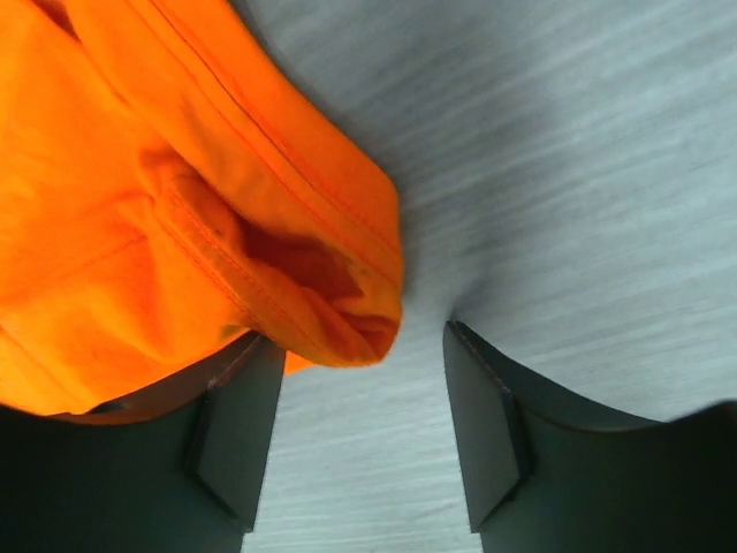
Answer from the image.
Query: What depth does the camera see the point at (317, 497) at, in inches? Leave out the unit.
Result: 8.8
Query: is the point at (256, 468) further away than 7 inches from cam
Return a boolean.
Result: False
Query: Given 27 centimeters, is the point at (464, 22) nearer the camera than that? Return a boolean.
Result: True
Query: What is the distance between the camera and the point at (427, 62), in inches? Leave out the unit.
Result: 4.4
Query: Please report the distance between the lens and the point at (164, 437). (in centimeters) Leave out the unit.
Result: 6.3
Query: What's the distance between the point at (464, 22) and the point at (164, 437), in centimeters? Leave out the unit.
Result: 10.7
